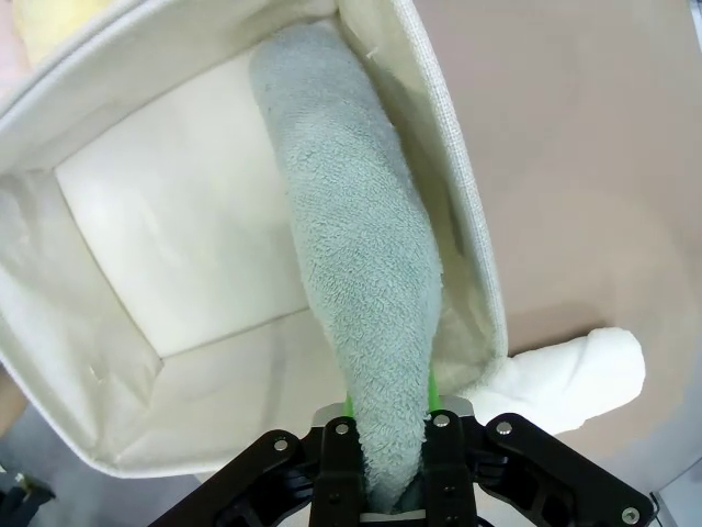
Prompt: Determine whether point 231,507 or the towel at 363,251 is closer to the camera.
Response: point 231,507

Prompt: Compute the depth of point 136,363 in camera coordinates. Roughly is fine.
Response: 270 mm

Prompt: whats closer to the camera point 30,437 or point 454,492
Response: point 454,492

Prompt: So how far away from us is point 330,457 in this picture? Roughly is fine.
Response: 95 mm

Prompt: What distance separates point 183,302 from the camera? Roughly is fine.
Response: 289 mm

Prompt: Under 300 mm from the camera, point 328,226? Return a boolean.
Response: true

